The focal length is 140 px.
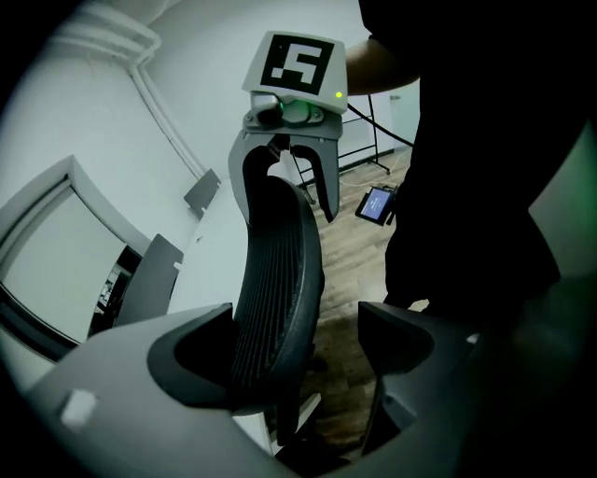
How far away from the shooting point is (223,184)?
1620 millimetres

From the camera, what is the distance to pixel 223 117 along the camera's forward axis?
1.283m

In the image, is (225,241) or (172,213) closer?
(225,241)

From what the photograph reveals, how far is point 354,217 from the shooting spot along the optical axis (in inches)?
60.25

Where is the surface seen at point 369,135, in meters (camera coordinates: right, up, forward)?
(1.137, 1.581, 1.798)

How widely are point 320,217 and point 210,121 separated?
1836 millimetres

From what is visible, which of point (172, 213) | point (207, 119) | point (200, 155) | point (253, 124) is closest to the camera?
point (253, 124)

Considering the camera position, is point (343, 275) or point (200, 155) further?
point (200, 155)

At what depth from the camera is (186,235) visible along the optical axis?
3.259ft

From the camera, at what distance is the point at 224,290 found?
54.6cm

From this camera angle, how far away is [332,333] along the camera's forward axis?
92.6 centimetres

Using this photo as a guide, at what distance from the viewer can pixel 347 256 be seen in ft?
4.194

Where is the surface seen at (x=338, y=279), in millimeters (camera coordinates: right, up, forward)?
(355, -380, 1177)

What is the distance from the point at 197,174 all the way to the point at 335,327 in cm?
212.2

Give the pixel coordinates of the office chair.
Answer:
(274, 300)

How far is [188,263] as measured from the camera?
774mm

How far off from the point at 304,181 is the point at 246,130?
2.142m

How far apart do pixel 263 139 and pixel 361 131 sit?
2.427 metres
